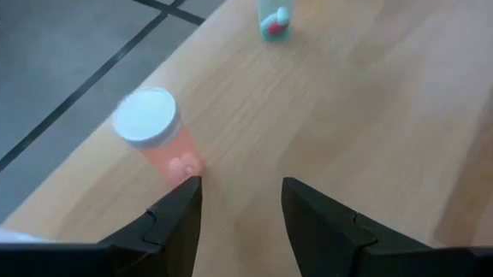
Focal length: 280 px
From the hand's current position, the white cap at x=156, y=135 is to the left.
